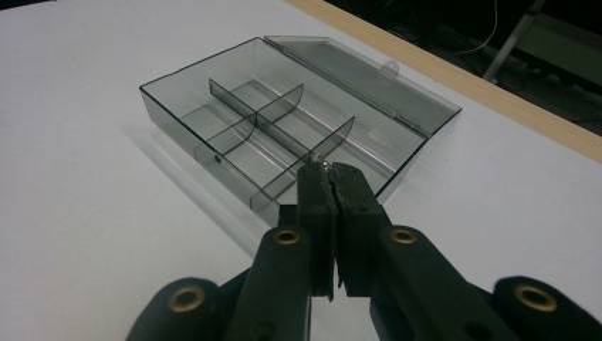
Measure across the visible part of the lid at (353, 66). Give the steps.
Real span ≈ 20.1 cm
Edges: (302, 37), (446, 121)
Span in the image = √((446 − 302)² + (121 − 37)²) = 167 px
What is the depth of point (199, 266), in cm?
19.4
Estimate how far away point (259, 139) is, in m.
0.27
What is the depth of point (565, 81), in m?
1.64
